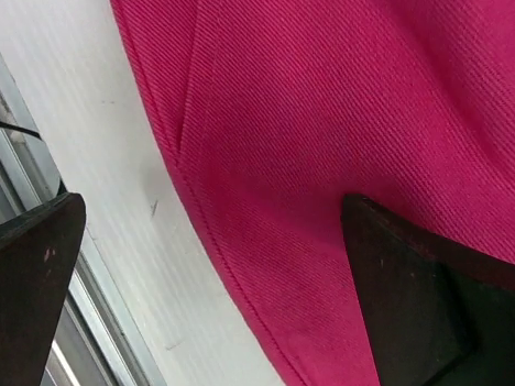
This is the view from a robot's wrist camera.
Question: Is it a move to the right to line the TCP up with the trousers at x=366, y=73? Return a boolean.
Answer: true

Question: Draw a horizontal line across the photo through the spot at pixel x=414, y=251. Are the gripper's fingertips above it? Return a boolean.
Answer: true

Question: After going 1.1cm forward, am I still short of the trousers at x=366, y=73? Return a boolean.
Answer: true

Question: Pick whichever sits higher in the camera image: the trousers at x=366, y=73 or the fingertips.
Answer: the trousers at x=366, y=73

